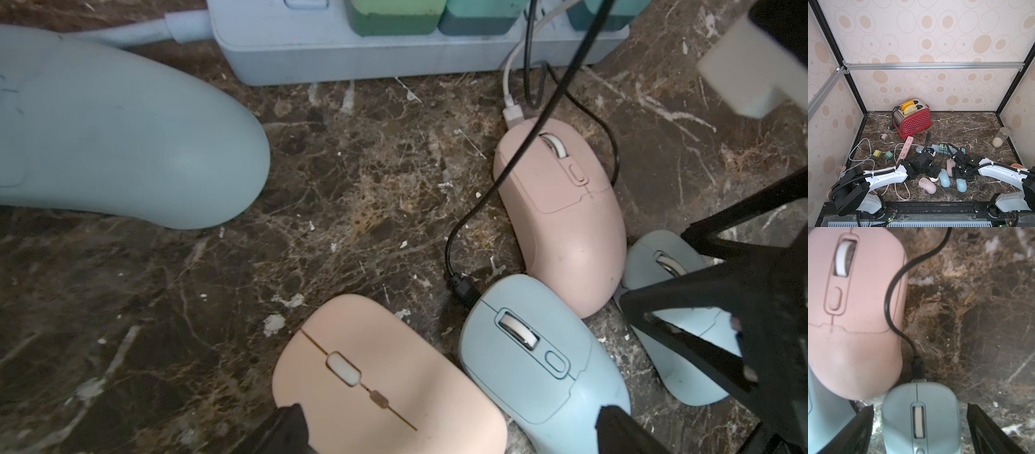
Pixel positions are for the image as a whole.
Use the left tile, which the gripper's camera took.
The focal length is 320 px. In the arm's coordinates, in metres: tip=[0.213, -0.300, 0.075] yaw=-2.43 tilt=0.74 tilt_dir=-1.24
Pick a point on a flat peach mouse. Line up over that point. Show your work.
Flat peach mouse: pixel (390, 403)
Spot straight below the gripper: (416, 392)
Error right in the picture ≈ -0.011 m
Error up in the picture ≈ -0.004 m
Picture right, in the arm's axes = (cos(yaw), sin(yaw)) = (cos(-2.43), sin(-2.43)) = (-0.757, -0.653)
Picture up, in the arm's axes = (-sin(yaw), cos(yaw)) = (0.653, -0.757)
Move = error right * picture right + error up * picture up = -0.011 * (-0.757, -0.653) + (-0.004) * (0.653, -0.757) = (0.006, 0.010) m
Target = tip + move = (0.213, -0.300) + (0.006, 0.010) = (0.219, -0.290) m
Length of the move = sqrt(0.006^2 + 0.010^2) = 0.012 m
Already lined up (within 0.02 m)? 0.012 < 0.02, so yes
